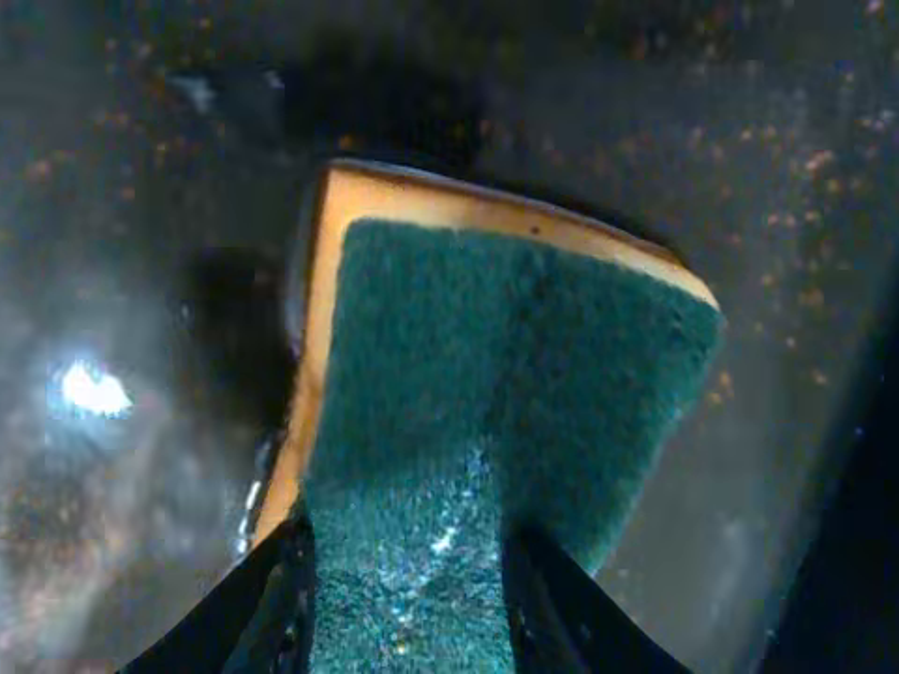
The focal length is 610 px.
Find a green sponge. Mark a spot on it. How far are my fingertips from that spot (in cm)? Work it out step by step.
Where the fingertips would meet: at (404, 553), depth ≈ 9.5 cm
Green sponge: at (519, 352), depth ≈ 7.6 cm
Ahead = object depth − fingertip depth = 7.6 − 9.5 = -1.9 cm
Right of the fingertips ≈ 1.5 cm
Down from the fingertips ≈ -3.2 cm
Straight-line distance = √(ahead² + right² + down²) = √((-1.9)² + 1.5² + (-3.2)²) = 4.0 cm
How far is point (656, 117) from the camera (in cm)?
9.5
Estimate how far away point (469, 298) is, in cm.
7.3
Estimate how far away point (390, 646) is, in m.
0.097
